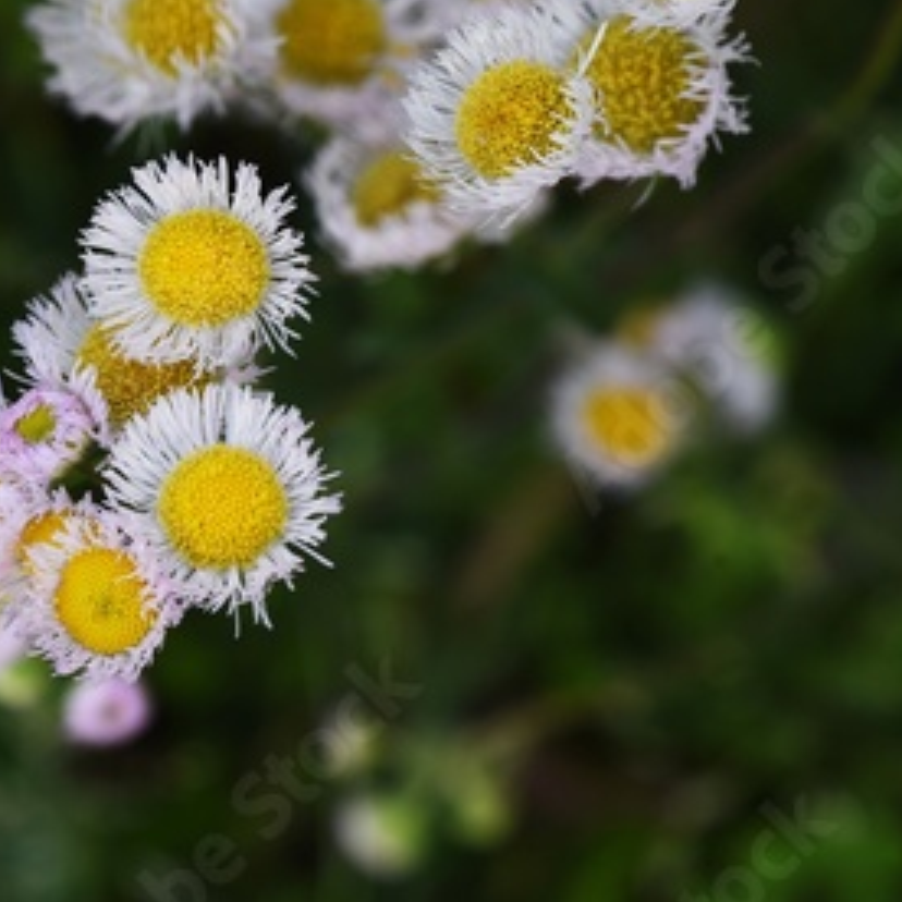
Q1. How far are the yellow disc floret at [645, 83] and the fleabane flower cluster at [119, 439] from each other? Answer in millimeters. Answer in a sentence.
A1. Taking depth into account, the yellow disc floret at [645, 83] and the fleabane flower cluster at [119, 439] are 50mm apart.

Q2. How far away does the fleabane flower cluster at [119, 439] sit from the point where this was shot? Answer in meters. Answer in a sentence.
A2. The fleabane flower cluster at [119, 439] lies at roughly 0.217m from the camera.

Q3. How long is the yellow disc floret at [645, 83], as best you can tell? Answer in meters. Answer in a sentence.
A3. A ruler laid along the yellow disc floret at [645, 83] would read about 0.010m.

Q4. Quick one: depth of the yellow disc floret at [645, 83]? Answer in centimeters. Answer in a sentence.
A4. The yellow disc floret at [645, 83] is at a depth of 22.7cm.

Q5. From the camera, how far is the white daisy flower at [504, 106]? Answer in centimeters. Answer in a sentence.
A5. The range from the camera to the white daisy flower at [504, 106] is 22.2cm.

